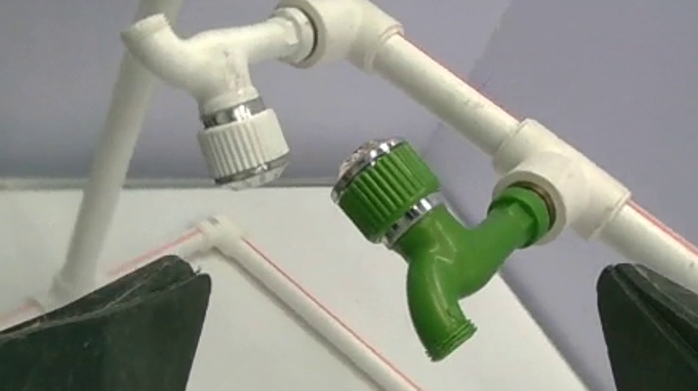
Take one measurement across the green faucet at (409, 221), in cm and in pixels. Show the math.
Real size ≈ 7.1 cm
Opposite edges: (342, 172), (489, 279)
Apparent size = √((489 - 342)² + (279 - 172)²) = 182 px
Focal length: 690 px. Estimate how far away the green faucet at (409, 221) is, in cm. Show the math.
Depth = focal length · real size / apparent size = 690 · 7.1 / 182 = 26.9 cm
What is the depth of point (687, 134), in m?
0.743
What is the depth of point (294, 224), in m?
0.838
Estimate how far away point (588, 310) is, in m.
0.845
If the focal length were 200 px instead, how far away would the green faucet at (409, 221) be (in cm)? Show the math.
Depth = focal length · real size / apparent size = 200 · 7.1 / 182 = 7.8 cm
